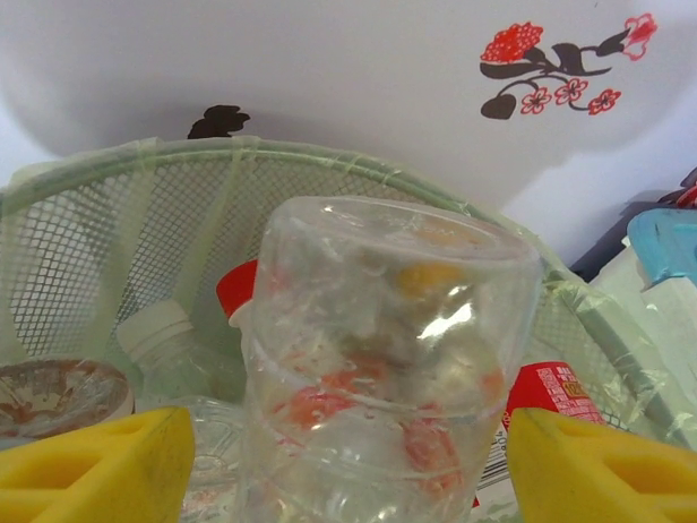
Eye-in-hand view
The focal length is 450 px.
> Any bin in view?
yes
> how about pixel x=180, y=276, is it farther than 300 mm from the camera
no
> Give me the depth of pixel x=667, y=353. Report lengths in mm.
Around 367 mm.
